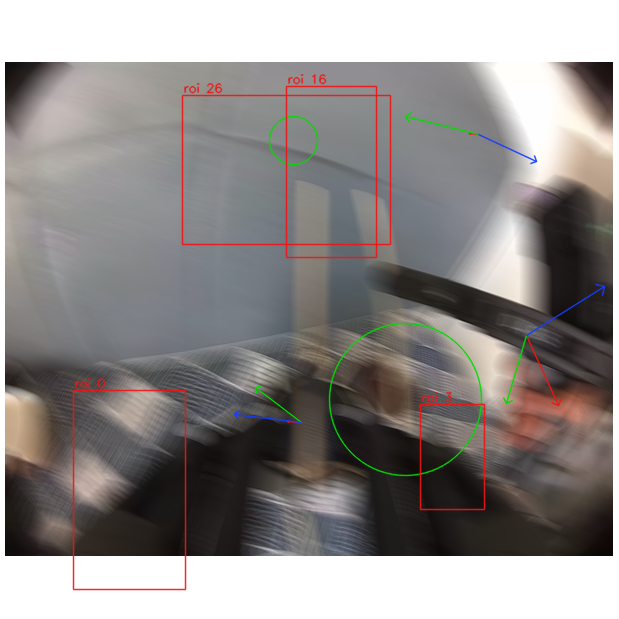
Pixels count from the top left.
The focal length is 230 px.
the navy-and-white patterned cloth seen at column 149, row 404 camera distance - 25.7 centimetres.
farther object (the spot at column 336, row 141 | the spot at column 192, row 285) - The spot at column 192, row 285.
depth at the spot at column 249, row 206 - 20.8 centimetres.
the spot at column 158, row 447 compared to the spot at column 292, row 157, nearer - The spot at column 292, row 157.
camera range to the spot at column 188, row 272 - 22.7 centimetres.
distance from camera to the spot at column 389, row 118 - 18.9 centimetres.
